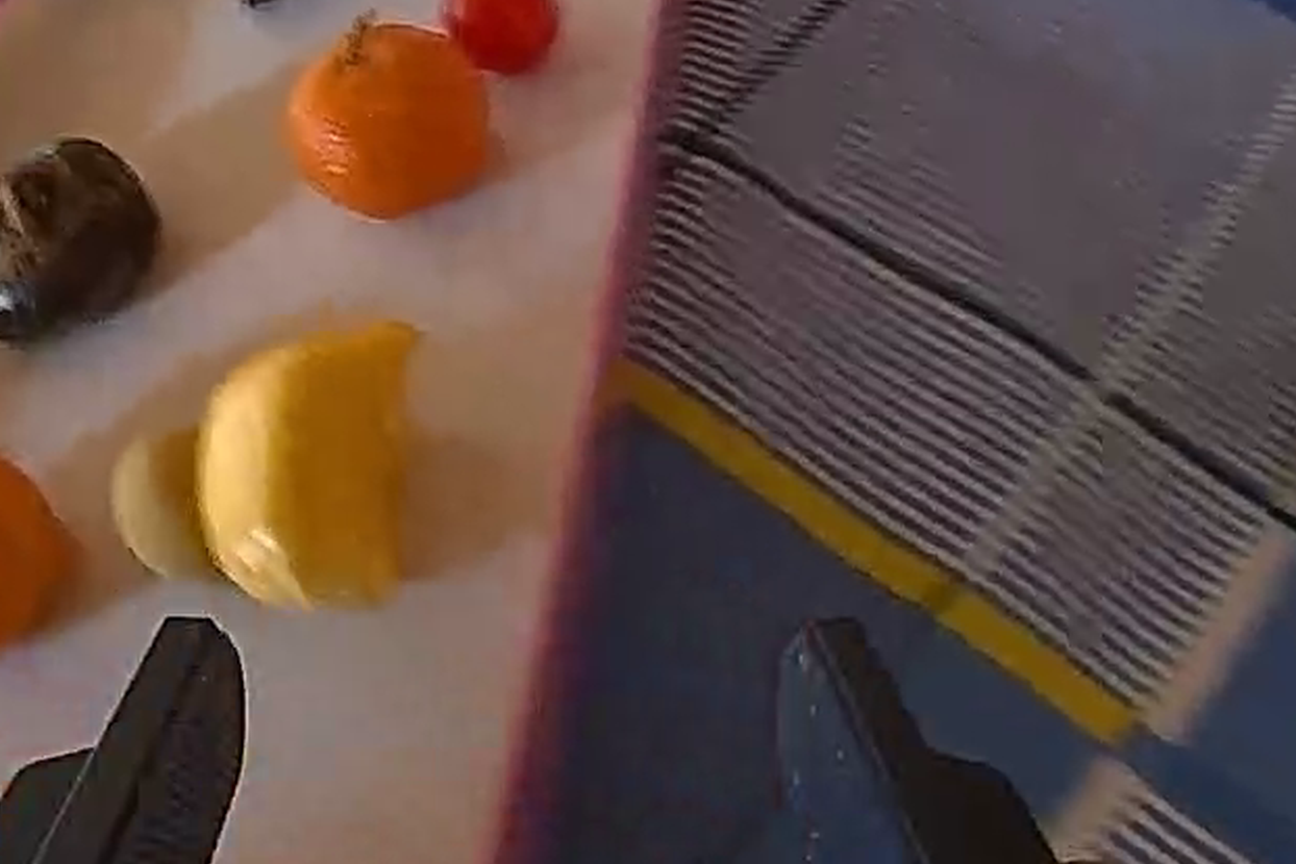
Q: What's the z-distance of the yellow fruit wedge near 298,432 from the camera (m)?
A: 0.194
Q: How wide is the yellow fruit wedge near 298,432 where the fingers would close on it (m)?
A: 0.032
